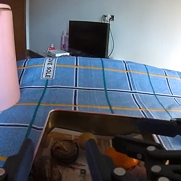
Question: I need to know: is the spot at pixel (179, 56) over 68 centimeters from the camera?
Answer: yep

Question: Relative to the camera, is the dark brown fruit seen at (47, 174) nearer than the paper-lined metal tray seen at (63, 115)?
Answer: yep

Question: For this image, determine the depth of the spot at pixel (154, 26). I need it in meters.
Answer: ~1.30 meters

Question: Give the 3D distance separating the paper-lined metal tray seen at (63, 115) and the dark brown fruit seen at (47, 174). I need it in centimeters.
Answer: ~11 centimeters

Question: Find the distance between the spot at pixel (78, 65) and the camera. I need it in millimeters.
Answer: ~437 millimeters

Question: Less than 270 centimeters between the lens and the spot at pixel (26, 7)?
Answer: nope

